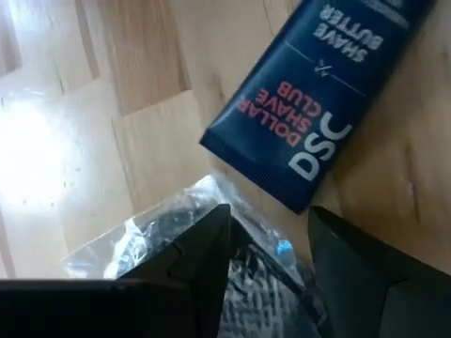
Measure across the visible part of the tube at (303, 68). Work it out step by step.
True size ≈ 3.7 cm
Edges: (269, 46), (367, 108)
Apparent size = sqrt((367 - 269)^2 + (108 - 46)^2) = 116 px
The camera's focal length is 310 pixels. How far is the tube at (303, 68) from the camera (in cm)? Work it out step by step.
Distance = focal length * true size / apparent size = 310 * 3.7 / 116 = 9.9 cm
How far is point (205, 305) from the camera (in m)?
0.066
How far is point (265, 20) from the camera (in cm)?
11.3
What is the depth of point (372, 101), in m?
0.096
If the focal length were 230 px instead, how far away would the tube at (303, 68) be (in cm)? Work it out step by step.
Distance = focal length * true size / apparent size = 230 * 3.7 / 116 = 7.3 cm
